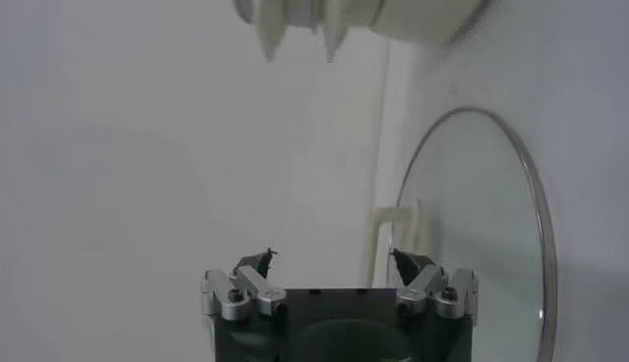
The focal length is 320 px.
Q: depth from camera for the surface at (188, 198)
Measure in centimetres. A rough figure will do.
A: about 59 cm
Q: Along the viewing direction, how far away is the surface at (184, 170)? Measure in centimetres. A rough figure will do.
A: about 59 cm
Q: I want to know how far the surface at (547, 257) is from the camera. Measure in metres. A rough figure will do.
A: about 0.17 m
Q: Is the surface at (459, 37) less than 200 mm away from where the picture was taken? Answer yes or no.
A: no
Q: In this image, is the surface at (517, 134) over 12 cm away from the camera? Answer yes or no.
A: yes
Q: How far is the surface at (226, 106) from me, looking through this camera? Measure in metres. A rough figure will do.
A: about 0.61 m
